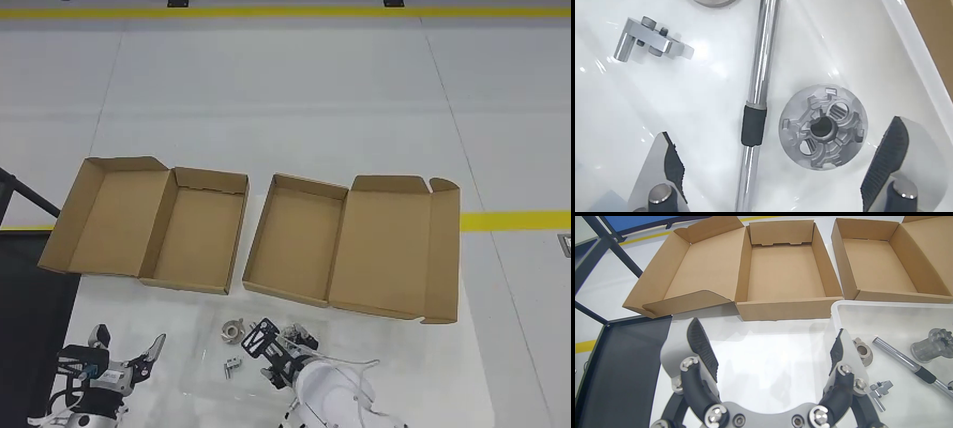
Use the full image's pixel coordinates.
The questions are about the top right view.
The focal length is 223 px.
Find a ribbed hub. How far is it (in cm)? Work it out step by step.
Location: (820, 129)
Edges: (823, 85), (823, 169)
Size in the image = 169 - 85 = 84 px
True size ~ 5.8 cm
Depth = focal length * true size / size in the image = 223 * 5.8 / 84 = 15.4 cm
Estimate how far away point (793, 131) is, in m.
0.153
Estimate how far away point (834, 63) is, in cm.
19.0
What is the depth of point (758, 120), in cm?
18.3
